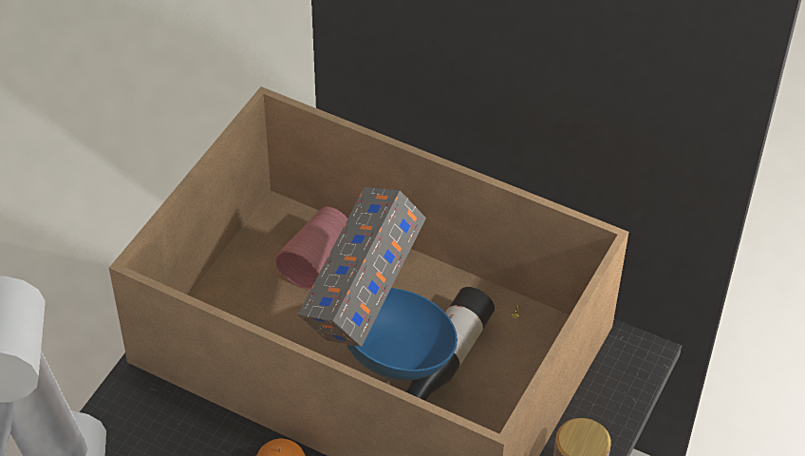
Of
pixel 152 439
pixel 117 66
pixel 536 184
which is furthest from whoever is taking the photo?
pixel 117 66

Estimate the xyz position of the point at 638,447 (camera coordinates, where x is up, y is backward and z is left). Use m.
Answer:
(-0.406, -3.089, -0.436)

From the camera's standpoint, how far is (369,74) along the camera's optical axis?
2.712m

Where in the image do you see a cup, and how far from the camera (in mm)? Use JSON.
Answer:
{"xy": [310, 248], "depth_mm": 2494}

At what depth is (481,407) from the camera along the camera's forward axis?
2.403 metres

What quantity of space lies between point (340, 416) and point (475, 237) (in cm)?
38.9

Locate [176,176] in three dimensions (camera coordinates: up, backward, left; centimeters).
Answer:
(10.9, -352.9, 47.8)

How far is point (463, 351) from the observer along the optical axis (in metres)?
2.416

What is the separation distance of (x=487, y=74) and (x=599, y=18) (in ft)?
0.823

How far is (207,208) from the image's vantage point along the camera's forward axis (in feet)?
8.124

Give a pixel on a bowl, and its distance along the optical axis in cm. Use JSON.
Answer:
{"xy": [407, 338], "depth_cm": 241.0}

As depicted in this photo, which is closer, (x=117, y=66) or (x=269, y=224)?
(x=269, y=224)

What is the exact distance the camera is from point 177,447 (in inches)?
92.79

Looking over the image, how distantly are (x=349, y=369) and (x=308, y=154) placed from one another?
485mm

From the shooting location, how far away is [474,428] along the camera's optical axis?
212.0 centimetres

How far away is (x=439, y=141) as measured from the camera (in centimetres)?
274.7

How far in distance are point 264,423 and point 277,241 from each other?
0.341 metres

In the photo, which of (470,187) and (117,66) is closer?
(470,187)

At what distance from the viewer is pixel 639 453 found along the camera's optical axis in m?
3.091
